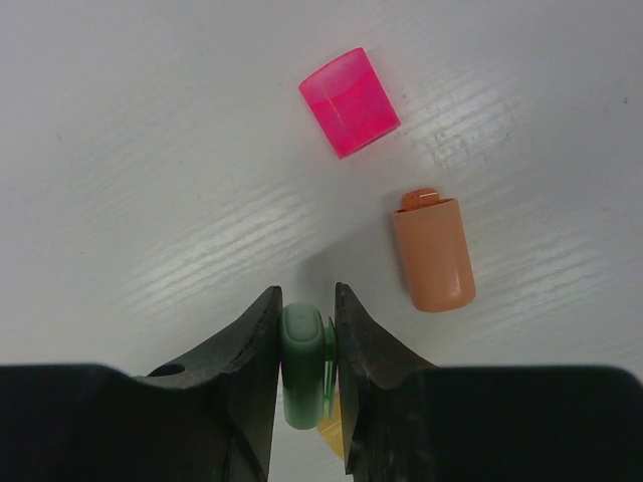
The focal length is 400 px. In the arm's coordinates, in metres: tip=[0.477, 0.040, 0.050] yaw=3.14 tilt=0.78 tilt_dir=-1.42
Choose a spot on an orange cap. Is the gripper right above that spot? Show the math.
Orange cap: pixel (429, 230)
Going straight down, the gripper lands at: (309, 295)
Error right in the picture ≈ 0.043 m
Error up in the picture ≈ 0.024 m
Picture right, in the arm's axes = (cos(yaw), sin(yaw)) = (cos(3.14), sin(3.14)) = (-1.000, 0.002)
Picture up, in the arm's axes = (-sin(yaw), cos(yaw)) = (-0.002, -1.000)
Move = error right × picture right + error up × picture up = 0.043 × (-1.000, 0.002) + 0.024 × (-0.002, -1.000) = (-0.043, -0.024) m
Goal = tip + move = (0.477, 0.040) + (-0.043, -0.024) = (0.434, 0.016) m
Distance to move = √((-0.043)² + (-0.024)²) = 0.049 m
Lined up (within 0.02 m)? 0.049 ≥ 0.02, so no
